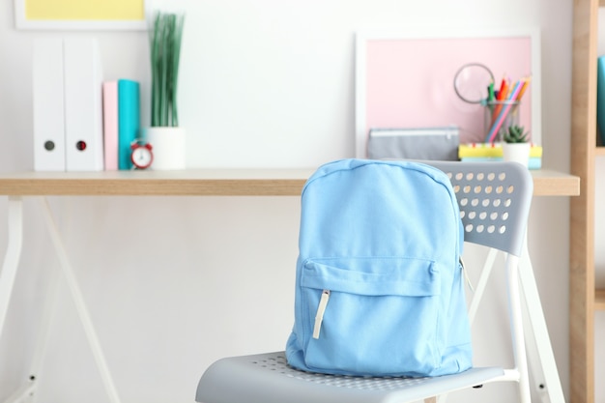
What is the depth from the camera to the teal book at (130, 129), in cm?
230.7
